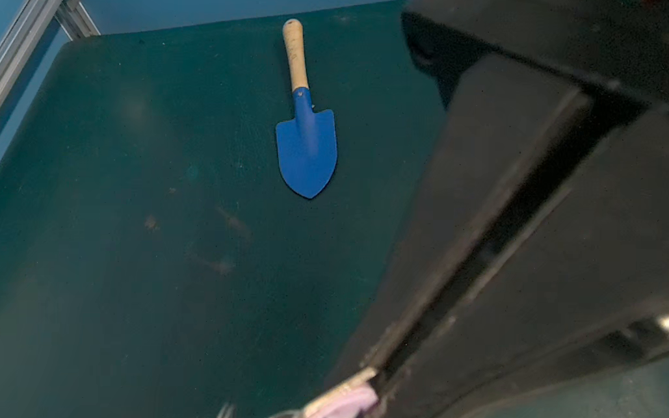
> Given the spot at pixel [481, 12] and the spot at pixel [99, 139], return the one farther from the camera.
The spot at pixel [99, 139]
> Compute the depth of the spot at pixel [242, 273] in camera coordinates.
395 mm
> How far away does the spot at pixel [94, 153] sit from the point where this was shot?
496 mm
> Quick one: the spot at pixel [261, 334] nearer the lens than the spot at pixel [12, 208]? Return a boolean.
True
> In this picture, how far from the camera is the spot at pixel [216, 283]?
393 mm
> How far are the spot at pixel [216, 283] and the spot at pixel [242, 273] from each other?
26 mm
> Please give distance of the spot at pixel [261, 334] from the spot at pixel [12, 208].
365 mm
